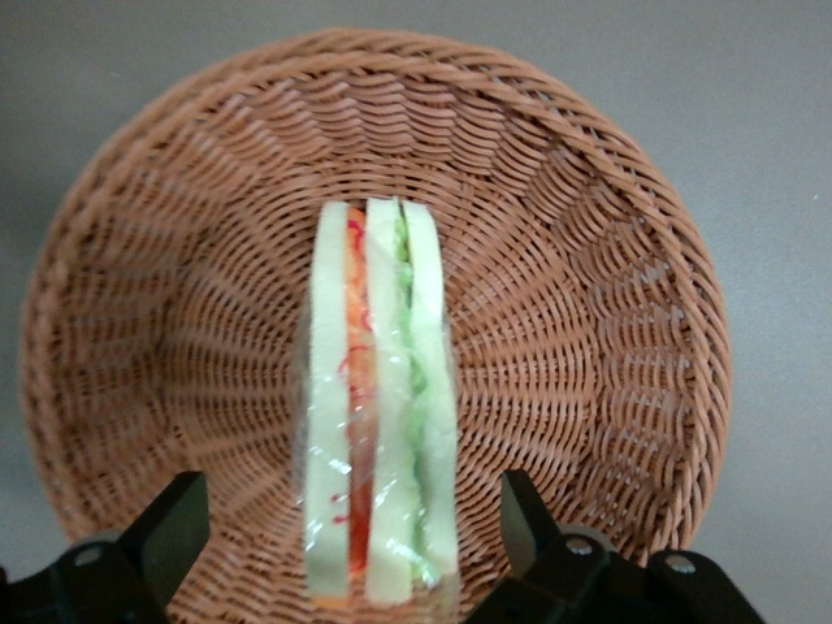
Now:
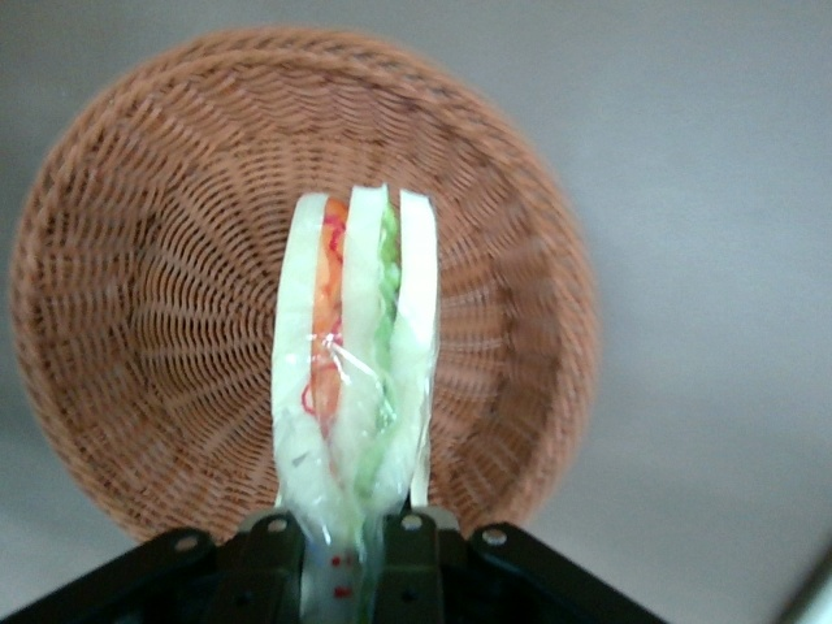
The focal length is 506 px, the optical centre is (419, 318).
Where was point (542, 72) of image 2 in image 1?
[667, 123]
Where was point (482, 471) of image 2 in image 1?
hidden
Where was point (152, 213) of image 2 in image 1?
[206, 227]
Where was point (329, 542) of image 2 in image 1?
moved
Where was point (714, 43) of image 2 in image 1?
out of view
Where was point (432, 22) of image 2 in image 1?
[554, 54]
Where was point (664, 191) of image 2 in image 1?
[780, 265]
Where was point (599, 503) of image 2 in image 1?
hidden
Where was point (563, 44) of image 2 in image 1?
[693, 96]
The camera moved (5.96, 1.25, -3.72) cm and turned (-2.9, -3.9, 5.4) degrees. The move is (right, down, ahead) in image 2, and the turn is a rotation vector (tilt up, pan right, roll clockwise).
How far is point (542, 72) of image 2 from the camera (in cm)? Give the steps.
Same point in image 1: (667, 123)
Lens distortion: small
With the camera's turn undone = (667, 123) rotated by (2.9, 3.9, -5.4) degrees = (695, 60)
Disparity in x = 695 - 542 = 153 px
Pixels from centre = 695 - 419 = 276 px
Depth = (focal length × move right - pixels from centre × move ahead) / disparity = (506 × 5.96 - 276 × (-3.72)) / 153 = (3015.76 - (-1026.72)) / 153 = 4042.48 / 153 = 26.4 cm
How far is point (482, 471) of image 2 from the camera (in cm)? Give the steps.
Same point in image 1: hidden, so can't triangulate
Depth by eye ≈ 27.7 cm
